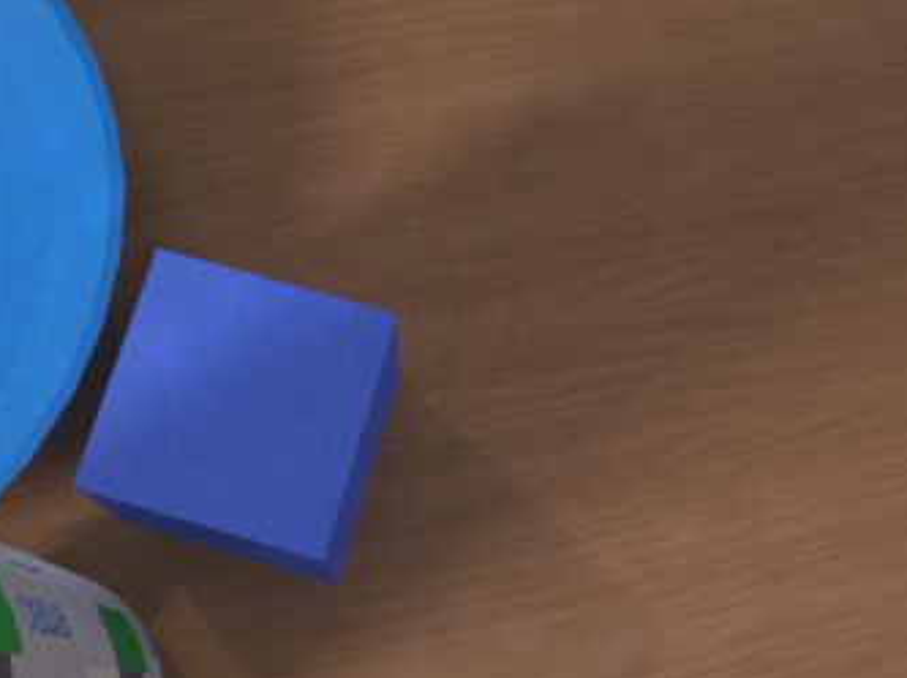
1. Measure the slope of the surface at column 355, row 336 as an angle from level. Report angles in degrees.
0
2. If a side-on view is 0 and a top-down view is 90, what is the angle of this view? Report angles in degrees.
74
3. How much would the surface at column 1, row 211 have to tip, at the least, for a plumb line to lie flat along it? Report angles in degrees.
65
